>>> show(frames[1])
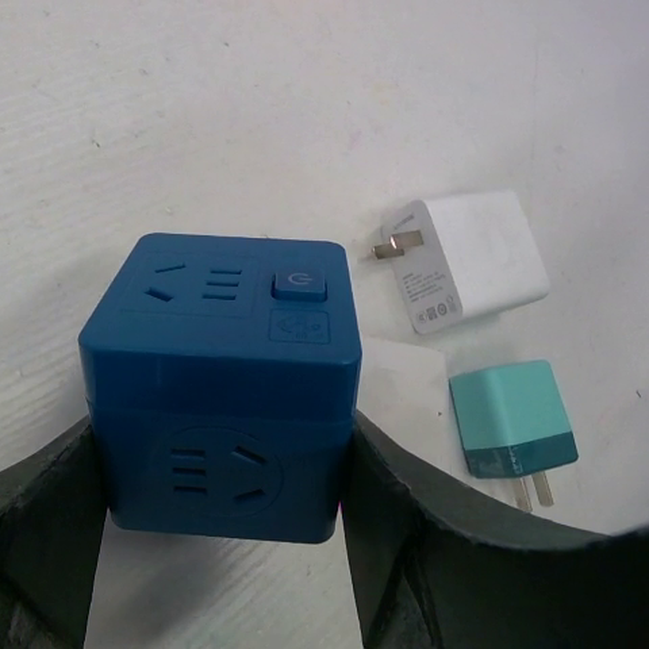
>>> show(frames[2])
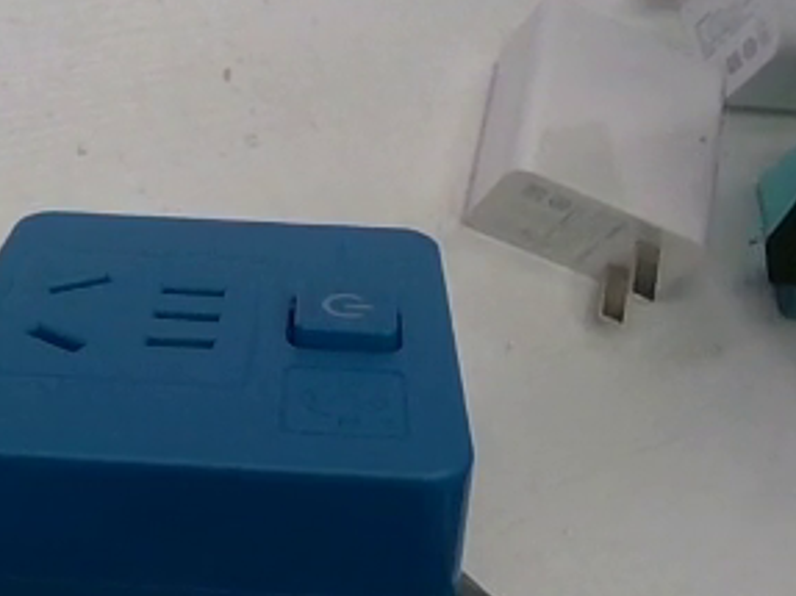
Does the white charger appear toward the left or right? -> Right
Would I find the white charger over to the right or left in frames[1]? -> Right
